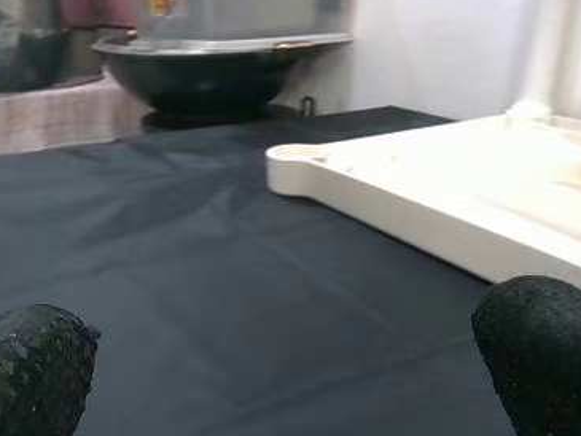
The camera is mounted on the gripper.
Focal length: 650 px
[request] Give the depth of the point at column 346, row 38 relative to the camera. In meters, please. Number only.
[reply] 1.047
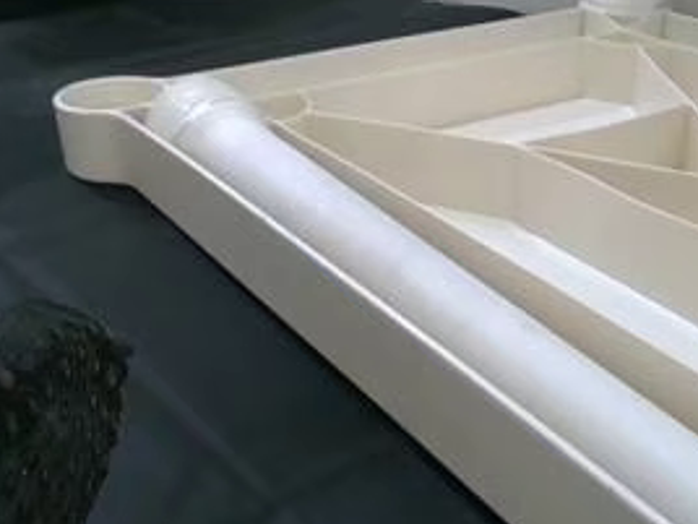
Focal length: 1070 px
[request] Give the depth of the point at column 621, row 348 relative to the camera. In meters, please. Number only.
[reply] 0.299
